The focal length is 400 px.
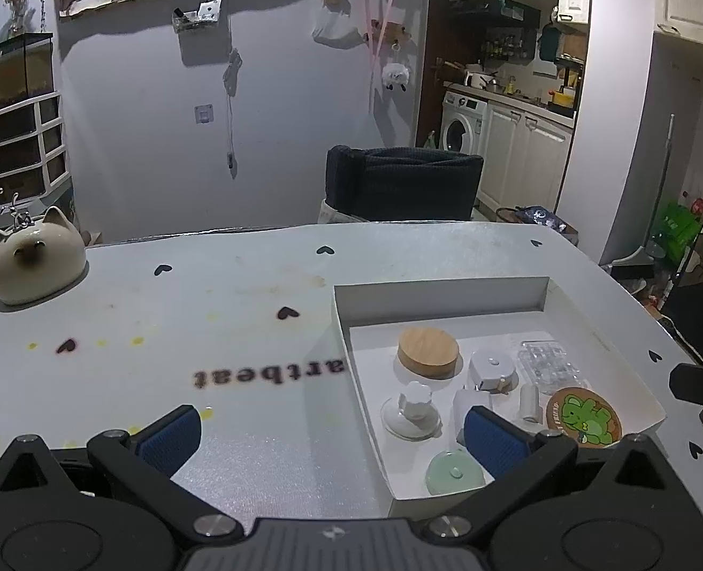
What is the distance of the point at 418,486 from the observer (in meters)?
0.298

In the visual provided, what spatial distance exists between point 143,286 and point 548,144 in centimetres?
216.4

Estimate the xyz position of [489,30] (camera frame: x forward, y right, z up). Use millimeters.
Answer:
(2798, 1210, 2226)

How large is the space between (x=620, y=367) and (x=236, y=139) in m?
1.136

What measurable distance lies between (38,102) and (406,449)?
3.820ft

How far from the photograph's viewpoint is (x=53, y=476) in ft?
0.198

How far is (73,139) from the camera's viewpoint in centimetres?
97.2

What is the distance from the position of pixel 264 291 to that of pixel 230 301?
0.047 m

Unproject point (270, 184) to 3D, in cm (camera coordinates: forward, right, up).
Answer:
(123.2, -25.3, 32.3)

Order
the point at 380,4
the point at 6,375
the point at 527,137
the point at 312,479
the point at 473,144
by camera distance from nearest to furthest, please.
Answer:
the point at 312,479
the point at 6,375
the point at 380,4
the point at 527,137
the point at 473,144

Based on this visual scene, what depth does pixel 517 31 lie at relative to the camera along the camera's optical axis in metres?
2.504

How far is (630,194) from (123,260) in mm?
1934

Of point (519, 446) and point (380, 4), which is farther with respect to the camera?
point (380, 4)

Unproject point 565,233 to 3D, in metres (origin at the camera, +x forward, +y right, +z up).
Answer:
(1.772, 1.059, 0.275)

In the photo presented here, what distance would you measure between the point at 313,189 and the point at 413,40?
0.591 m

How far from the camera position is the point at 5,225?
0.769 meters

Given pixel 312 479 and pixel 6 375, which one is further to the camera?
pixel 6 375

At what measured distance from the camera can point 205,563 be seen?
0.046 meters

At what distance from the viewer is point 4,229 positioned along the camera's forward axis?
2.532ft

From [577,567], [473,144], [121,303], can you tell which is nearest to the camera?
[577,567]

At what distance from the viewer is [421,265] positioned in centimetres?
61.0

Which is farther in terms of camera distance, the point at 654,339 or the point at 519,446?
the point at 654,339

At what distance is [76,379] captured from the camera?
358mm
